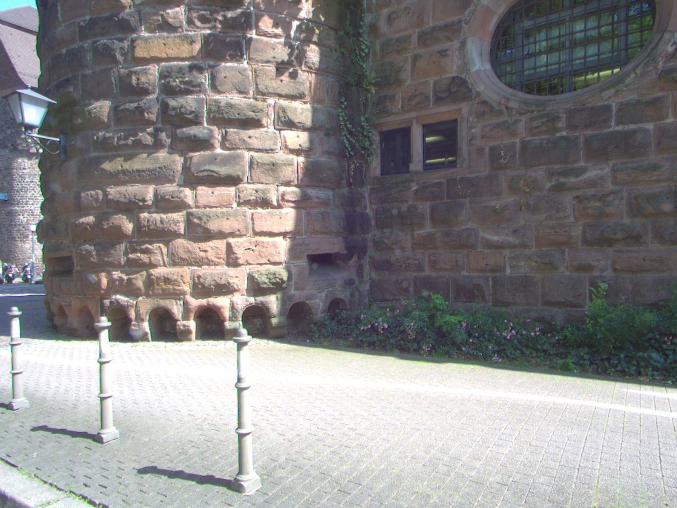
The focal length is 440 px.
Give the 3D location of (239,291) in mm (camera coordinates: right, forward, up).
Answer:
(-1539, 6951, -564)

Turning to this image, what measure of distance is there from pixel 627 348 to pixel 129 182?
728 centimetres

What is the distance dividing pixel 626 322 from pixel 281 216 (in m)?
4.93

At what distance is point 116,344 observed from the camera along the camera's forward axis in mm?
6813

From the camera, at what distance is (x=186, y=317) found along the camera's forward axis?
6888mm

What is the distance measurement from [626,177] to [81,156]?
26.8 ft

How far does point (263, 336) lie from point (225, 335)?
2.02 feet

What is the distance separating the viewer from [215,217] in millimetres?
6824

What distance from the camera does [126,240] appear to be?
702cm

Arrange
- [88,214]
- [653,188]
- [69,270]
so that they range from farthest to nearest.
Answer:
[69,270]
[88,214]
[653,188]

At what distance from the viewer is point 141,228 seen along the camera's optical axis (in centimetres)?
691

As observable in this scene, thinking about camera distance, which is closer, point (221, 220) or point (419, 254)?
point (221, 220)

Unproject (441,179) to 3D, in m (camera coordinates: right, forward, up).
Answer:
(1.73, 7.36, 1.20)

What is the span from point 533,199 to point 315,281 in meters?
3.65

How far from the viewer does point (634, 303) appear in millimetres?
5829

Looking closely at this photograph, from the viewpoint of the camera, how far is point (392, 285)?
7.86 meters

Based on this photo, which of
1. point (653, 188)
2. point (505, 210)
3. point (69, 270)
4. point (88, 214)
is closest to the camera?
point (653, 188)

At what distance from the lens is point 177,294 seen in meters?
6.87

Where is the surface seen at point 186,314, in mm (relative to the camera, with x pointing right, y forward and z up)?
(-2324, 6866, -896)

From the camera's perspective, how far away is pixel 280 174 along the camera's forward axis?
7123mm

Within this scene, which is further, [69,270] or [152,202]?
[69,270]

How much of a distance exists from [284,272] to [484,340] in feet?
10.4

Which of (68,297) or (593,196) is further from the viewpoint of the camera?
(68,297)
